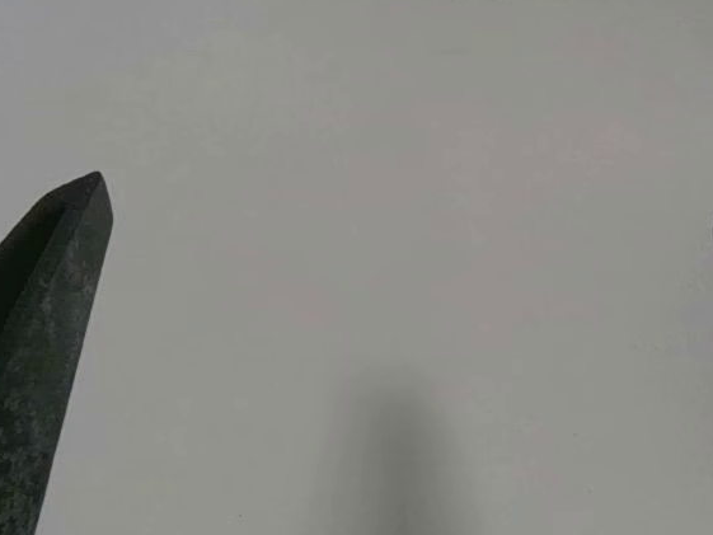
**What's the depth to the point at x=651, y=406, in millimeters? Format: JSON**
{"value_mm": 205}

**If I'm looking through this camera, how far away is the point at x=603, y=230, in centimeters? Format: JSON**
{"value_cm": 24.6}

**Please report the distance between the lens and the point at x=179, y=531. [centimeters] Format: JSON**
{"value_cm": 17.9}

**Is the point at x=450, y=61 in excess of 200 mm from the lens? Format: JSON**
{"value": true}

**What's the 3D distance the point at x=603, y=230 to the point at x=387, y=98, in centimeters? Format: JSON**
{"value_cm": 8.9}

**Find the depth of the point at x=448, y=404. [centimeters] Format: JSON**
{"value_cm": 20.3}

